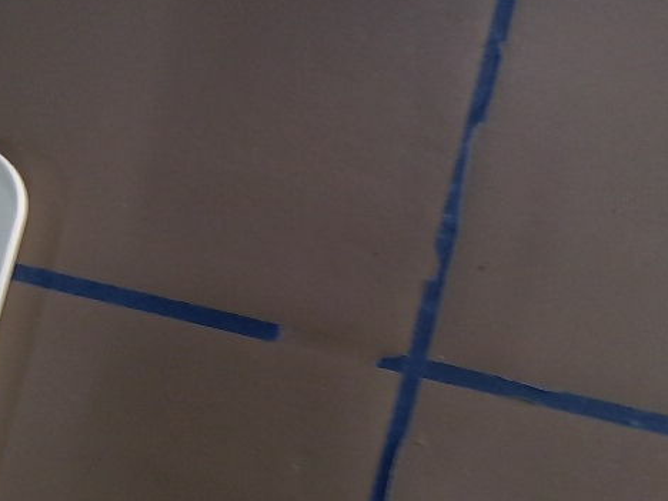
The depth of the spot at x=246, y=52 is 362 millimetres.
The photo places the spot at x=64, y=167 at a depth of 357 millimetres.
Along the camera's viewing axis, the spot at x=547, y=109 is 356 millimetres out.
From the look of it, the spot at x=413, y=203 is 352 millimetres from the camera.
